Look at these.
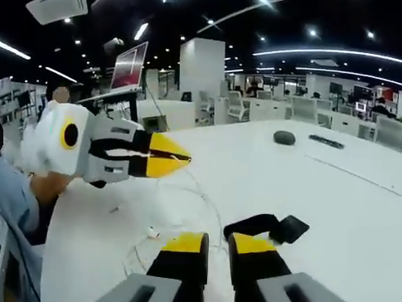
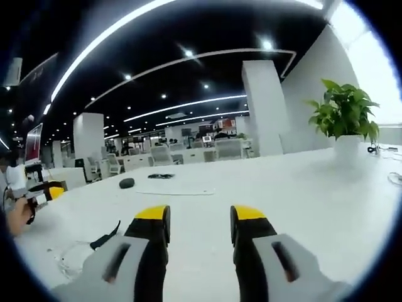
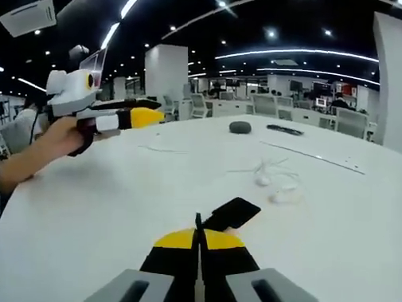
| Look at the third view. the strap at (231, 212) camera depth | 16.3 cm |
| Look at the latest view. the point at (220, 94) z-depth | 421.3 cm |
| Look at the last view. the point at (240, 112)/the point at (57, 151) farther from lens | The point at (240, 112) |
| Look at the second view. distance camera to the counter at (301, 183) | 33.8 cm |
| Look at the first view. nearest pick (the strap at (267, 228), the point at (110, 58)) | The strap at (267, 228) |
